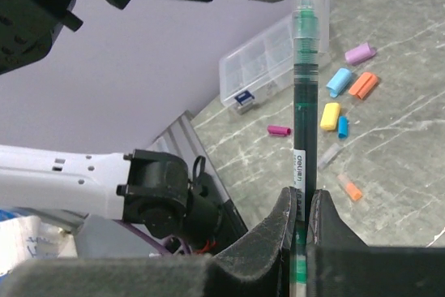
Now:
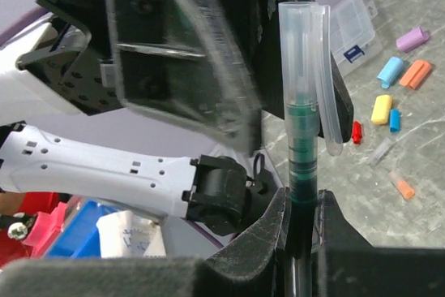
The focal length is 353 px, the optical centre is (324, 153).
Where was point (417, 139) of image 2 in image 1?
[364, 145]
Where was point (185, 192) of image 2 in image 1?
[119, 186]
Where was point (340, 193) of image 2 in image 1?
hidden
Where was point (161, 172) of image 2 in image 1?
[90, 168]
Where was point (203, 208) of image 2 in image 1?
[143, 202]
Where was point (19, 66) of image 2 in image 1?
out of view
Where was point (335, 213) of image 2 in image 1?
on the gripper
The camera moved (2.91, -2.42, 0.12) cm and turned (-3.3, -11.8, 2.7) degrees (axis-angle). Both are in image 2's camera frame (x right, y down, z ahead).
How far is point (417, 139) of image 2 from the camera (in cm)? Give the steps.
In image 1: (364, 145)
Lens distortion: small
With the camera's turn undone = (364, 145) rotated by (3.3, 11.8, -2.7) degrees = (440, 120)
Disparity in x = 440 - 417 = 23 px
Pixels from centre = 440 - 324 = 116 px
Depth = (focal length × move right - pixels from centre × move ahead) / disparity = (353 × 2.91 - 116 × 0.12) / 23 = (1027.23 - 13.92) / 23 = 1013.31 / 23 = 44.1 cm
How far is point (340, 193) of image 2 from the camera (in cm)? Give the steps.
In image 1: hidden, so can't triangulate
Depth by eye ≈ 48.0 cm
